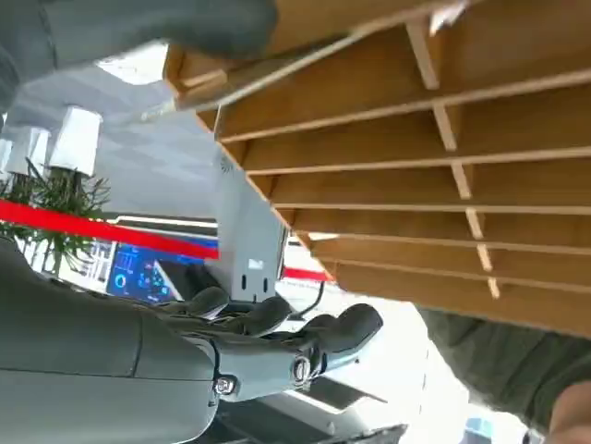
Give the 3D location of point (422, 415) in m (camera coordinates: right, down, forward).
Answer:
(1.747, 2.688, 5.672)

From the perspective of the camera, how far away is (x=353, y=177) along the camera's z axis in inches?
7.44

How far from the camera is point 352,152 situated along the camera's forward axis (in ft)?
0.53

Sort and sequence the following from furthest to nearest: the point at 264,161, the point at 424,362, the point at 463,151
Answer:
the point at 424,362 → the point at 264,161 → the point at 463,151

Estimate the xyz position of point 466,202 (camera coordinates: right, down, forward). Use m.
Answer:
(0.064, -0.007, 0.156)

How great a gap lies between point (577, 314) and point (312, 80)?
158 millimetres

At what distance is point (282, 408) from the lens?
5493mm

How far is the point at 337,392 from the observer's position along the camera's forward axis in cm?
520.1

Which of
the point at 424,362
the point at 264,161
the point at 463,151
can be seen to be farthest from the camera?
the point at 424,362

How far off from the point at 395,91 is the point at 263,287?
4.121 feet

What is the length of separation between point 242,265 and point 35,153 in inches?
118.58

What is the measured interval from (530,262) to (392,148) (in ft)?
0.28

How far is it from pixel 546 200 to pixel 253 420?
6025mm

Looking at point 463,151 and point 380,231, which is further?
point 380,231

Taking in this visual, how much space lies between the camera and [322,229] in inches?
8.66

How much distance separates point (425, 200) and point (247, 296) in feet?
3.85

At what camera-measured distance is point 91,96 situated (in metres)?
2.36

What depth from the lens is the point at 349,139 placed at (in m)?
0.16

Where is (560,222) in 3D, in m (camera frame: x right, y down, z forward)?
(0.099, 0.000, 0.158)

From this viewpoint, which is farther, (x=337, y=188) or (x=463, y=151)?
(x=337, y=188)

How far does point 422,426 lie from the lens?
5.63 metres

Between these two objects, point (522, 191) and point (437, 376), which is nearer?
point (522, 191)

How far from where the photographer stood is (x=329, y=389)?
527.5cm
